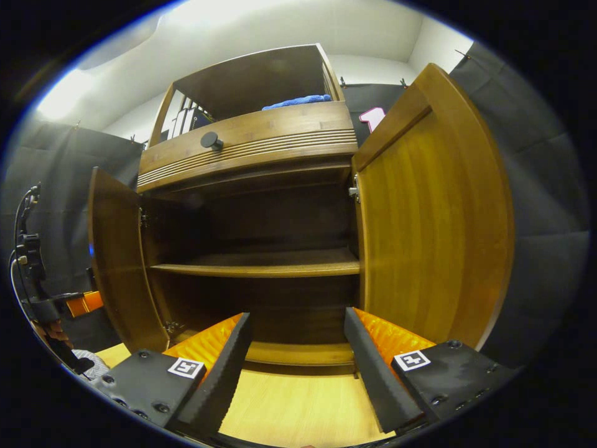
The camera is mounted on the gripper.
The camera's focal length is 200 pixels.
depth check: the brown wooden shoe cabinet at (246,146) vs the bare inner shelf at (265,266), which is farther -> The bare inner shelf.
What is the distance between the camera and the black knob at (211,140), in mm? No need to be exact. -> Roughly 338 mm.
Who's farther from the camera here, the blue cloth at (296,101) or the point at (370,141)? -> The blue cloth at (296,101).
